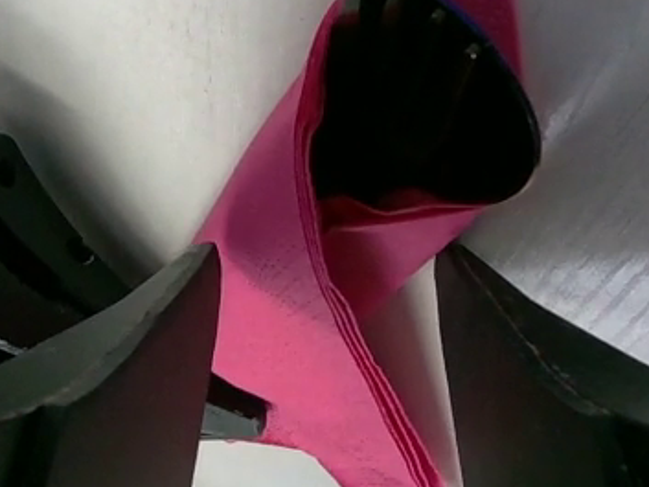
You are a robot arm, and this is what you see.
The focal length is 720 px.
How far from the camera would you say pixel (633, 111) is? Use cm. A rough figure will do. 11 cm
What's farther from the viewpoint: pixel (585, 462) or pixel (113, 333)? pixel (113, 333)
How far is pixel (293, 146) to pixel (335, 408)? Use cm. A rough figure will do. 10 cm
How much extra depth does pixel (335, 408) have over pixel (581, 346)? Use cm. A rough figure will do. 10 cm
